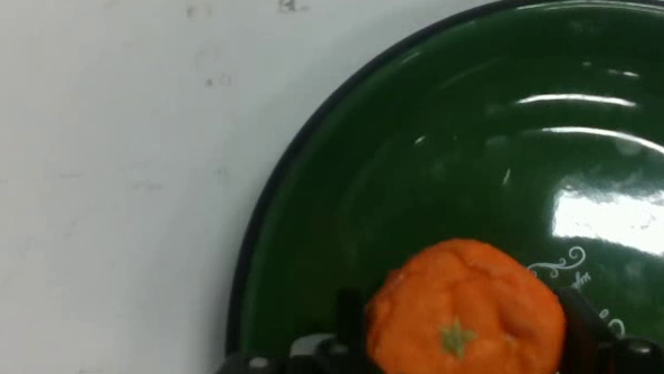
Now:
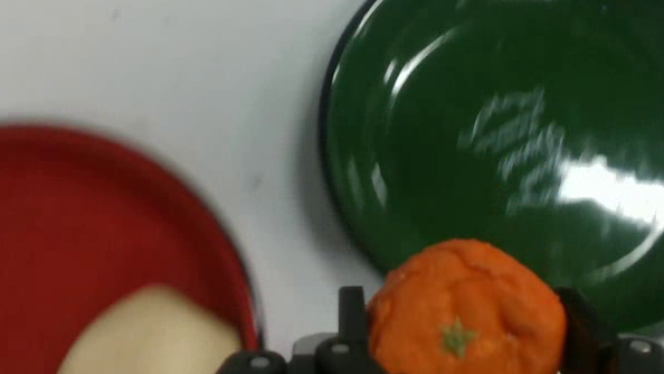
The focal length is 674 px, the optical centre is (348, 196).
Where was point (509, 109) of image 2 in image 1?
hidden
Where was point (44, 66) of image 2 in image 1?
out of view
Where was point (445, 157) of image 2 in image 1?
out of view
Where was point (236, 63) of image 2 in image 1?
[107, 249]
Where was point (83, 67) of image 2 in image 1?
out of view
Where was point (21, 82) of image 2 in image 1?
out of view
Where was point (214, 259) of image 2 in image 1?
out of view
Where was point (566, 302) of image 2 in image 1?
on the gripper
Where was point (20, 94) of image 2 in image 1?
out of view
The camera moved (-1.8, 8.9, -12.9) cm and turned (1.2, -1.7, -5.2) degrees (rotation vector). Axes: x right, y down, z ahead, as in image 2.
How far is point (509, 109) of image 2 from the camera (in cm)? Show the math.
Same point in image 1: hidden, so can't triangulate
Depth ≈ 36.0 cm
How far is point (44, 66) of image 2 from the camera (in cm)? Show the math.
Same point in image 1: out of view, so can't triangulate
Depth ≈ 37.5 cm
